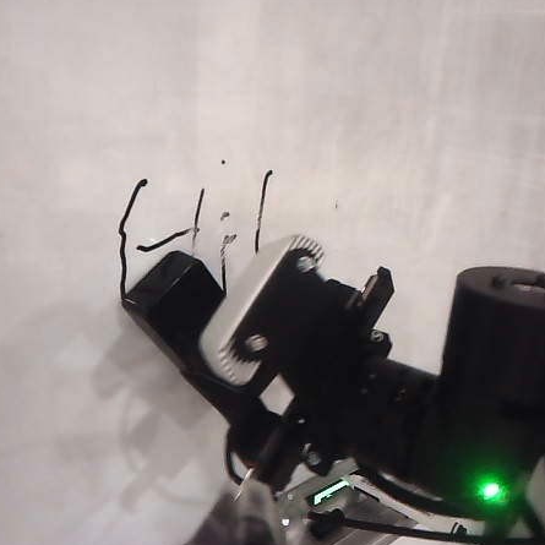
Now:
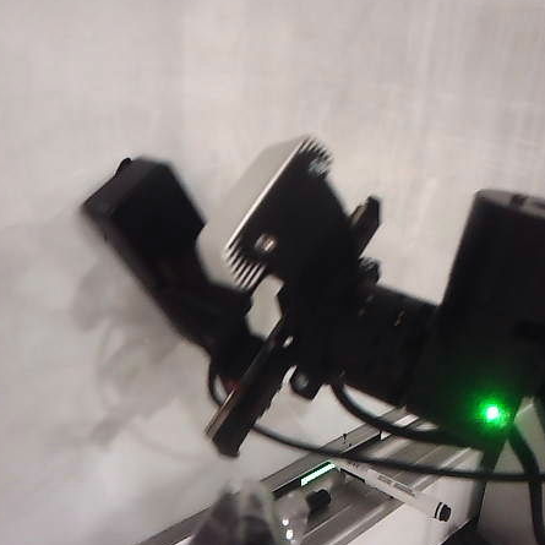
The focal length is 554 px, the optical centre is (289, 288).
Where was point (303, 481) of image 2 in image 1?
[316, 499]
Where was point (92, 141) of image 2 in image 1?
[110, 163]
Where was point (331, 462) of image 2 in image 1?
[344, 479]
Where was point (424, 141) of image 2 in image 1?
[437, 158]
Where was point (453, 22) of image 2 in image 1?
[466, 41]
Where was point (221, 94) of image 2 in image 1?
[236, 115]
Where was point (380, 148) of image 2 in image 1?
[393, 166]
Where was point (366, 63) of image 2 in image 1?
[380, 82]
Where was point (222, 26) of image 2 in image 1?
[237, 49]
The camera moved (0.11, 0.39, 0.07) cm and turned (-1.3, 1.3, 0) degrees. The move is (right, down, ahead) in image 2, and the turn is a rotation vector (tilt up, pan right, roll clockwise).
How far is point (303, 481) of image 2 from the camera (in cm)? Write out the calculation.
In image 1: (316, 499)
Lens distortion: small
With the camera's turn undone = (316, 499) rotated by (1.3, -1.3, 0) degrees = (303, 485)
Disparity in y = 485 - 481 = 4 px, too small to triangulate
Estimated depth ≈ 53.4 cm
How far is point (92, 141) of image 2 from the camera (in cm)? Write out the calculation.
In image 1: (110, 163)
Lens distortion: small
With the camera's turn undone = (110, 163) rotated by (1.3, -1.3, 0) degrees = (95, 149)
Disparity in y = 149 - 141 = 8 px, too small to triangulate
Estimated depth ≈ 30.1 cm
